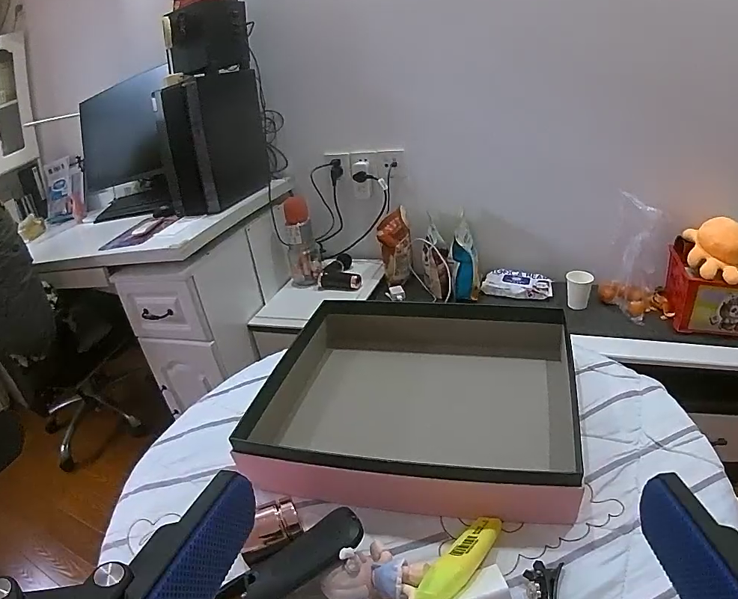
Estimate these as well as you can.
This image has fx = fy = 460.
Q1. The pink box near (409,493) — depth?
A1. Roughly 12.7 inches.

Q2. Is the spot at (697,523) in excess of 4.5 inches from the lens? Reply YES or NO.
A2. NO

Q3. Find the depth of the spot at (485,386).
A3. 17.8 inches from the camera.

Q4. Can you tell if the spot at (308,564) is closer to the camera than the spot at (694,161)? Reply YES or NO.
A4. YES

